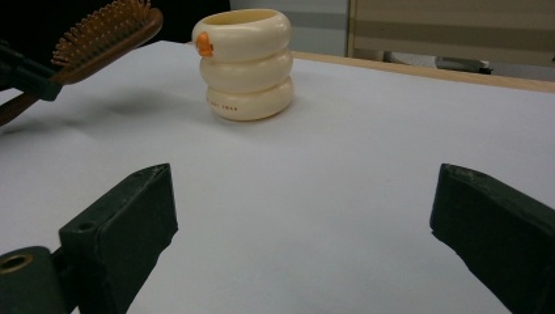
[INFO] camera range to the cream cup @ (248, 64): 277 mm.
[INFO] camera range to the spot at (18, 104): 327 mm.
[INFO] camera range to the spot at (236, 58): 269 mm.
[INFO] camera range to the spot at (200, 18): 1477 mm.
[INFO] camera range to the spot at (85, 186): 246 mm.
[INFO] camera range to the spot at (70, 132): 332 mm.
